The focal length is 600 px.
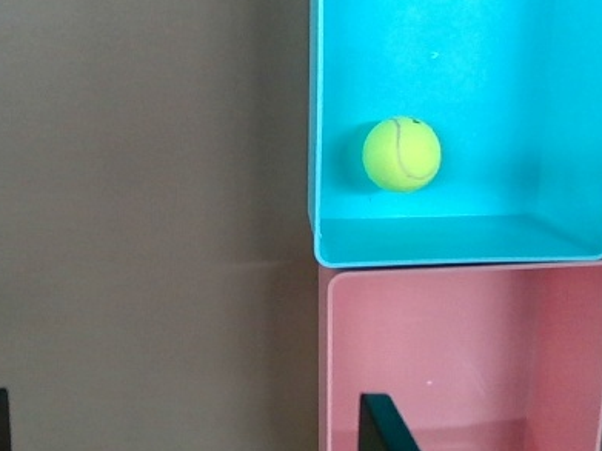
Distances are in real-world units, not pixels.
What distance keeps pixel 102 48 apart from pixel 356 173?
25.8 centimetres

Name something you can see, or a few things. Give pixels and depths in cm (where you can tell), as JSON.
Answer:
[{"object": "yellow-green tennis ball", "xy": [402, 153], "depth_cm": 50.4}, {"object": "pink bin", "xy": [471, 371], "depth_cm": 63.8}, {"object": "blue bin", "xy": [314, 50]}]

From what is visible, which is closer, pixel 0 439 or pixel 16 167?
pixel 0 439

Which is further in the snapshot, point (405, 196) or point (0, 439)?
point (405, 196)

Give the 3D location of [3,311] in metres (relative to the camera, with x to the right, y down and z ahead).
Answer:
(-0.289, 0.085, 0.555)

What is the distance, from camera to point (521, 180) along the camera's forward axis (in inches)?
23.19

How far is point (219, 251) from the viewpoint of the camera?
568mm

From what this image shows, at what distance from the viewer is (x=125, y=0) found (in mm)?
492

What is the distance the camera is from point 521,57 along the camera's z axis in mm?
556

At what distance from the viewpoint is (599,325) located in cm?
54.0

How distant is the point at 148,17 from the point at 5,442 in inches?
16.93

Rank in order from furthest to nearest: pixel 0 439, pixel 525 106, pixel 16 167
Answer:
pixel 525 106 > pixel 16 167 > pixel 0 439

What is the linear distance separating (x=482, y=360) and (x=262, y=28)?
39.6cm

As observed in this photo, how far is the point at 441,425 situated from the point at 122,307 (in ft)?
1.152

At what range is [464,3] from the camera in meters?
0.535

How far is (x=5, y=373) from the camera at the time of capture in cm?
57.2

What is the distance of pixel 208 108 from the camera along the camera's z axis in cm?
52.8

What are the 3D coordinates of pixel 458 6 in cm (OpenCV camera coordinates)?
(13.8, -19.4, 53.5)
